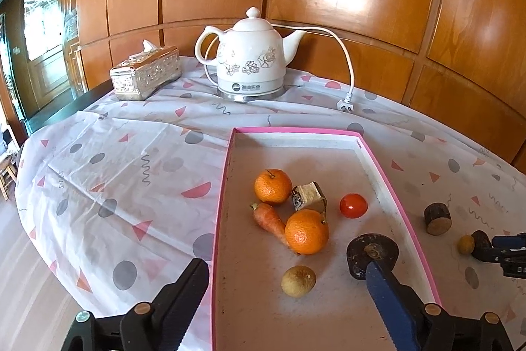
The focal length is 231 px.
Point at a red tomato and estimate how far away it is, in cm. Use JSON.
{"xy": [353, 205], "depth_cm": 23.5}
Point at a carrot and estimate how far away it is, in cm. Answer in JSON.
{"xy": [270, 222], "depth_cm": 21.8}
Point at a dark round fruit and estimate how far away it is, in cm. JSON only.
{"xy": [372, 253], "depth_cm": 19.2}
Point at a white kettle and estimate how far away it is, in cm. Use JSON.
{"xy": [252, 56], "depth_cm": 37.2}
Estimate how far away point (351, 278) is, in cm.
20.1
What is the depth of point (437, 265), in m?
0.221
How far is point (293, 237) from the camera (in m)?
0.194
